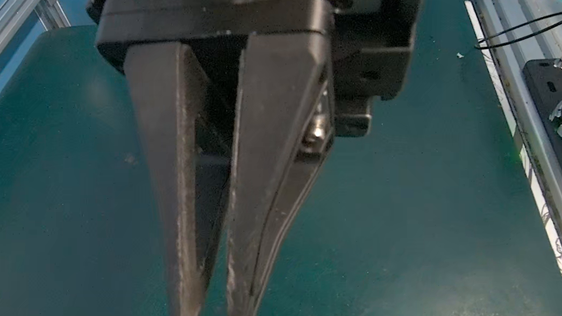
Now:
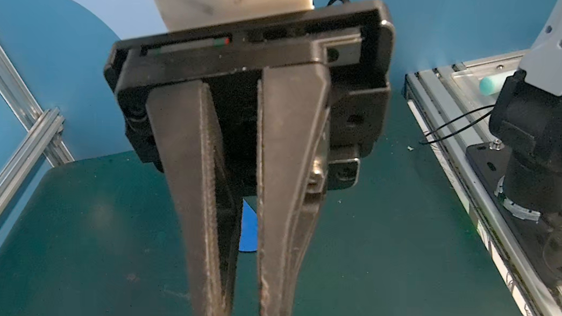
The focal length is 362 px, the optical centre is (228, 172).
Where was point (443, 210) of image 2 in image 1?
[483, 129]
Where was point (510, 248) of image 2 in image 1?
[552, 180]
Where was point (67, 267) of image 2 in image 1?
[60, 141]
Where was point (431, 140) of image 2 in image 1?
[484, 46]
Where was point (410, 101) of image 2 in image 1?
[467, 2]
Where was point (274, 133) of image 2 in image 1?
moved
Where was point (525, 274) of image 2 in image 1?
out of view
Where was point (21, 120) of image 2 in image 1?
out of view
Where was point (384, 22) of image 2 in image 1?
moved
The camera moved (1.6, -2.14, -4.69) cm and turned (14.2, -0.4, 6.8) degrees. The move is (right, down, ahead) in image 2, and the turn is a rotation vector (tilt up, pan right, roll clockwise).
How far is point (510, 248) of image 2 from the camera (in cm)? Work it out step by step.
Match in image 1: (552, 180)
Lens distortion: small
Corrected for the turn = (552, 180) rotated by (-14.2, 0.4, -6.8) degrees = (568, 232)
Disparity in x = 568 - 510 = 58 px
Pixels from centre = 568 - 228 = 340 px
Depth = (focal length * move right - pixels from centre * move ahead) / disparity = (362 * 1.6 - 340 * (-4.69)) / 58 = (579.2 - (-1594.6)) / 58 = 2173.8 / 58 = 37.5 cm
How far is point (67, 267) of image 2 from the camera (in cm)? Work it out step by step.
Match in image 1: (60, 141)
Lens distortion: small, but non-square pixels can throw off triangulation
Depth ≈ 52.2 cm
